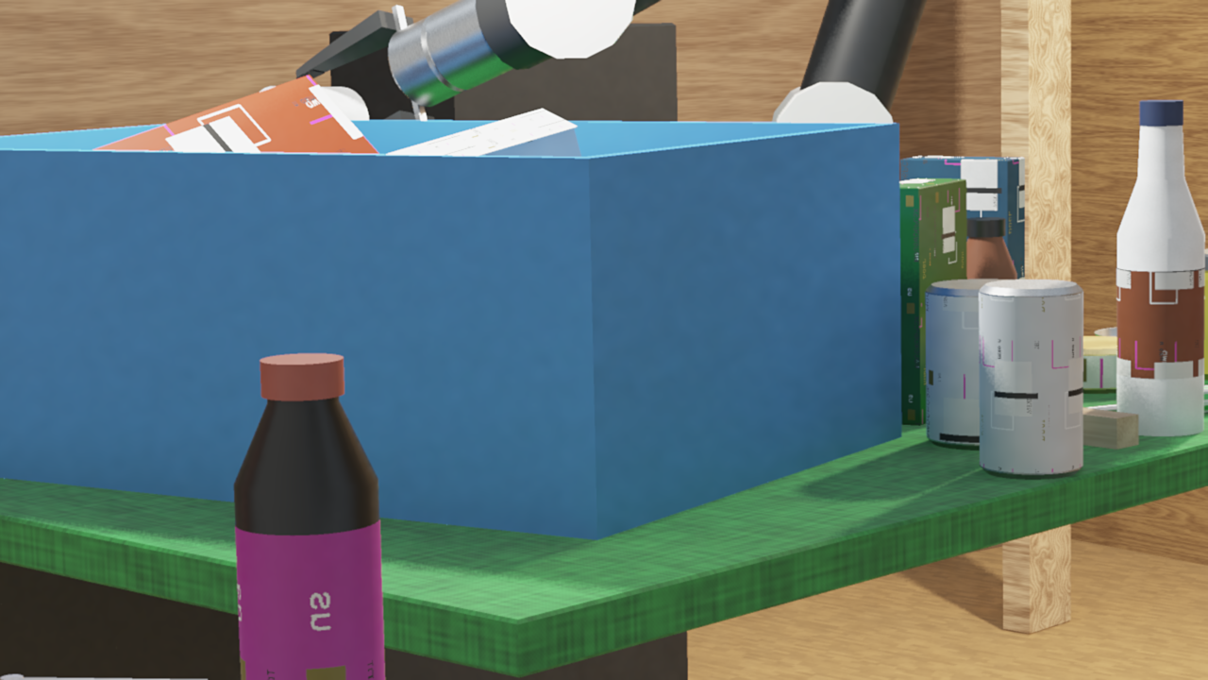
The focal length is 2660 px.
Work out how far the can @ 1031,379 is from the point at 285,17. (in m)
3.28 metres
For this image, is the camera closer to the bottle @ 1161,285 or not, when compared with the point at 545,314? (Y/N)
N
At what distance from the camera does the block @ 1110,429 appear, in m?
1.80 metres
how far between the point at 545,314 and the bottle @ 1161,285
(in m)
0.52 metres
